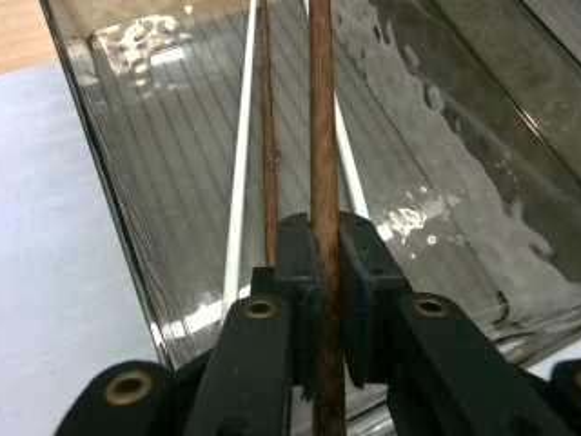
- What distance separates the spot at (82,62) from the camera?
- 21.9 centimeters
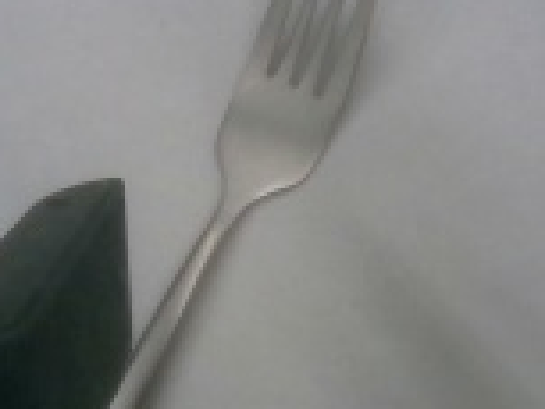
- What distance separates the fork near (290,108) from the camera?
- 17.0 centimeters
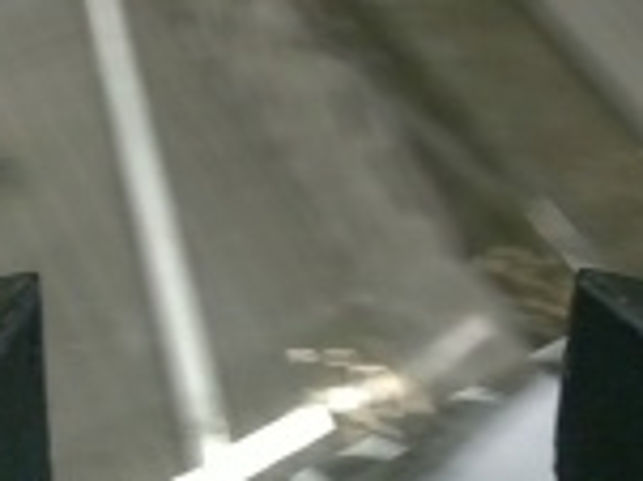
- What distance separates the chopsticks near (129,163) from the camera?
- 26.0 centimeters
